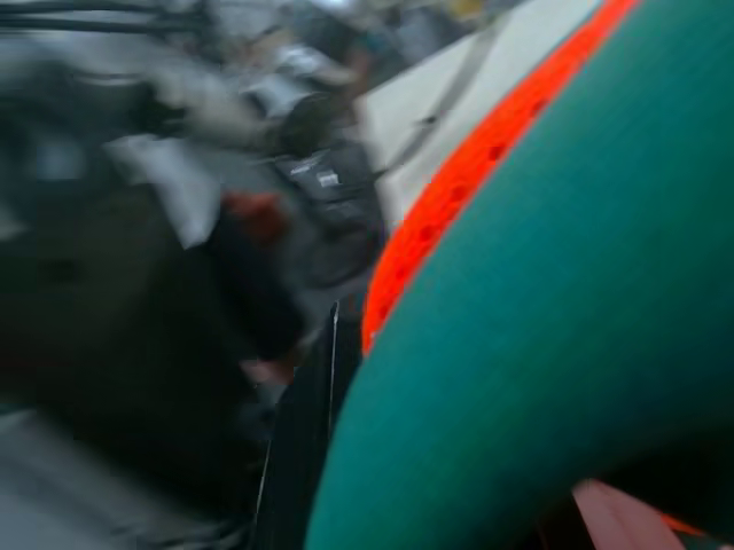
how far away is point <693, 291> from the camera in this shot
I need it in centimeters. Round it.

4cm

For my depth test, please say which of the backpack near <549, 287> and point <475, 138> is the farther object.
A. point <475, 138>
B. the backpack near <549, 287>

A

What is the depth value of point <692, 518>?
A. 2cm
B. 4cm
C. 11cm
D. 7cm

D

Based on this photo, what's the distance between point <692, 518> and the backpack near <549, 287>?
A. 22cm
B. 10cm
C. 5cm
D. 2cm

C

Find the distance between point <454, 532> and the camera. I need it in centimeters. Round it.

6cm

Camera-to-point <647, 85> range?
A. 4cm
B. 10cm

A

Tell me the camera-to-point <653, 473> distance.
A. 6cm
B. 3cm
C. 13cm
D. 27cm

A

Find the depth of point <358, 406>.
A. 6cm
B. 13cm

A

